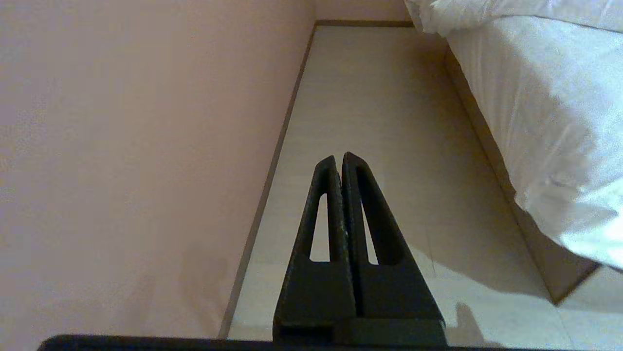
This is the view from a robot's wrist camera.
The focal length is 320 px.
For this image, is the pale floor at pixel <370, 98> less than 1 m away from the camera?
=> No
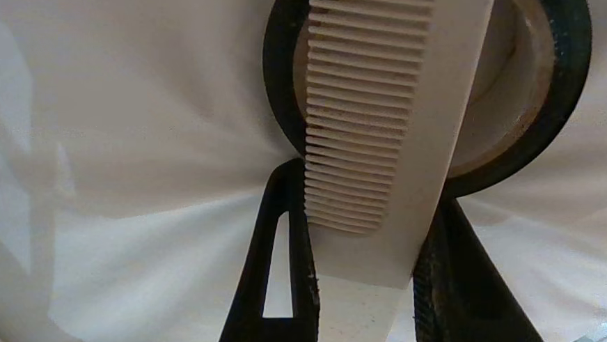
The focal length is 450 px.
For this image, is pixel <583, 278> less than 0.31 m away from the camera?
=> Yes
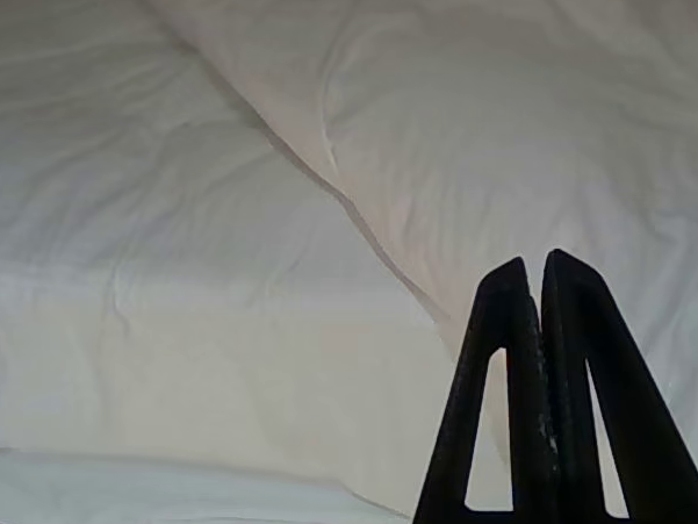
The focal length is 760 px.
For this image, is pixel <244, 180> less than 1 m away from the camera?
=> Yes
